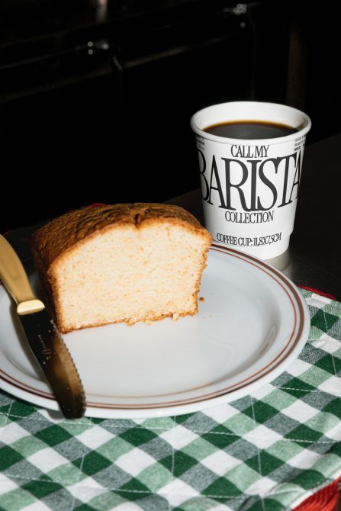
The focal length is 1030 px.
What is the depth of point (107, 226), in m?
0.631
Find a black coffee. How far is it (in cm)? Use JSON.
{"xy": [250, 130], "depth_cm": 71.4}
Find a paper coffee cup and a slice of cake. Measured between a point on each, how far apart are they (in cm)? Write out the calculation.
Paper coffee cup: at (250, 176), depth ≈ 67.6 cm
Slice of cake: at (121, 264), depth ≈ 65.4 cm
Difference in the image plane ≈ 10.1 cm
Depth difference = 67.6 − 65.4 = 2.2 cm
Distance = √(difference in the image plane² + depth difference²) = √(10.1² + 2.2²) = 10.3 cm
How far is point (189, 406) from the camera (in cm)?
55.1
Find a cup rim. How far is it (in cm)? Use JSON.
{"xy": [251, 140], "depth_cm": 66.3}
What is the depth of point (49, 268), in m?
0.631
